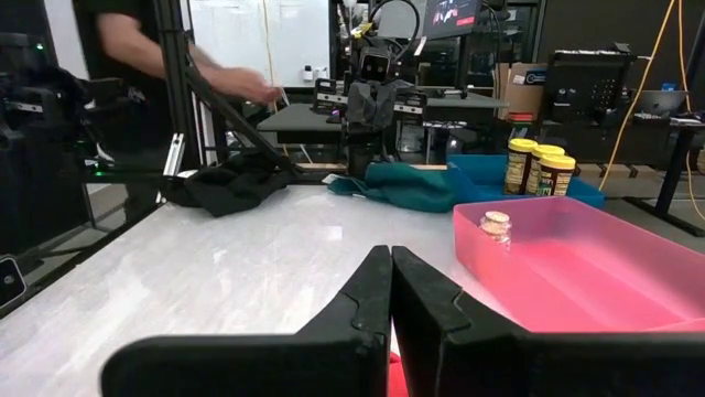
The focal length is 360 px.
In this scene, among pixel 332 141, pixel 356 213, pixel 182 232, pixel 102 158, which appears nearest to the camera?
pixel 182 232

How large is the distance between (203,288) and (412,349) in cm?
39.0

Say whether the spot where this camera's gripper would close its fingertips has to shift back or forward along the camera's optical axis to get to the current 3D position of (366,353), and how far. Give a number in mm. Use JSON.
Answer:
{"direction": "back", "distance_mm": 74}

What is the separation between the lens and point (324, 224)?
1.899 ft

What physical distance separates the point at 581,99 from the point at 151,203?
2.34m

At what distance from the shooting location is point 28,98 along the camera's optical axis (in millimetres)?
496

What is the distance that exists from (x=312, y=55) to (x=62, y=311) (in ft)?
9.62

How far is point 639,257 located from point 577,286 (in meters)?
0.08

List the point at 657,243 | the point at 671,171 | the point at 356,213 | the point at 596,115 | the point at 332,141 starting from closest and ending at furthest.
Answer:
the point at 657,243 < the point at 356,213 < the point at 332,141 < the point at 596,115 < the point at 671,171

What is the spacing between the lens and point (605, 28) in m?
3.02

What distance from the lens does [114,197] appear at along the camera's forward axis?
9.358 feet

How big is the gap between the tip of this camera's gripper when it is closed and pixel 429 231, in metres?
0.46

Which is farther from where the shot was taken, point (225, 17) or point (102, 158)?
point (225, 17)

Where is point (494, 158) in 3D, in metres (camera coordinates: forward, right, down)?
(0.742, 0.279, -0.086)

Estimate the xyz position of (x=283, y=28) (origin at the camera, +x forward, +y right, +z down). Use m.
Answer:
(2.902, -0.619, -1.397)

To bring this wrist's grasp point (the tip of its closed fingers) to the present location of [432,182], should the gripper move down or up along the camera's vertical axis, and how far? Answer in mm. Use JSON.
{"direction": "up", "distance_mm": 49}

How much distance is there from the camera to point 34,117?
51.4cm

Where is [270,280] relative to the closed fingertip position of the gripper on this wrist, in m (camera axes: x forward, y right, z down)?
(0.318, -0.117, 0.078)

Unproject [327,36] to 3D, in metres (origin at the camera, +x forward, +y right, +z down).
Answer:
(2.945, -0.263, -1.343)

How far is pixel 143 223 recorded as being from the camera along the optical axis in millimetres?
578

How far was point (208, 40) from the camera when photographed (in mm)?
2898

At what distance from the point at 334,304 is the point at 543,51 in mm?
3849

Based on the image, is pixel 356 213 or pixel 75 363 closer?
pixel 75 363

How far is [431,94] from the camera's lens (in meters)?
1.14

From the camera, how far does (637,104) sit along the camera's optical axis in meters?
2.38

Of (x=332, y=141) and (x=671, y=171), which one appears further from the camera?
(x=671, y=171)

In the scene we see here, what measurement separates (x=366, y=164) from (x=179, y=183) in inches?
14.02
